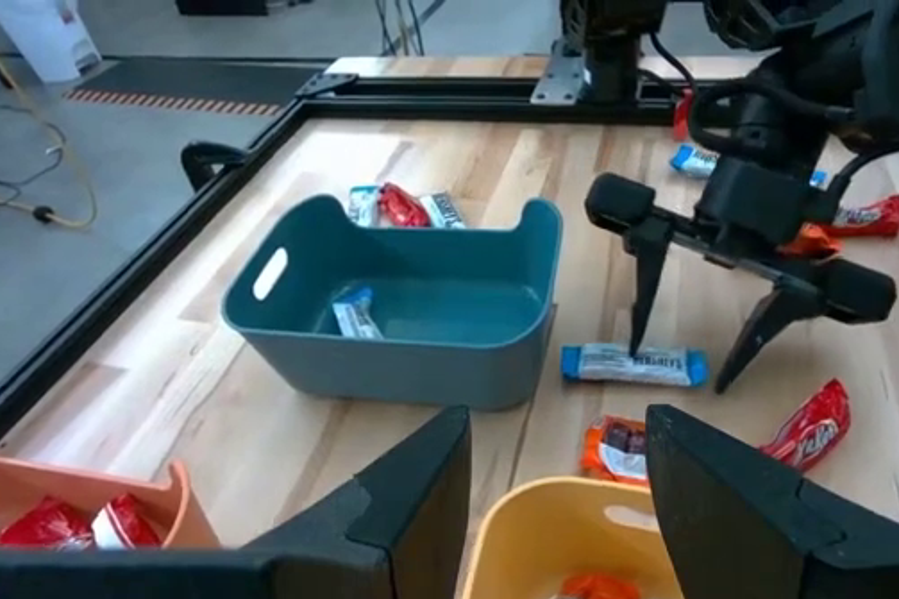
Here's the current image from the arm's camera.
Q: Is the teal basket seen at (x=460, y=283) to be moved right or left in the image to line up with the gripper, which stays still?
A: Right.
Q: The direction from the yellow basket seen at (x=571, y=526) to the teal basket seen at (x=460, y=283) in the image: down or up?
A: Up.
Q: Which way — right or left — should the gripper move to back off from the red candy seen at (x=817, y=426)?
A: Left.
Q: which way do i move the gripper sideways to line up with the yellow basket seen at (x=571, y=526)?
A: Right.
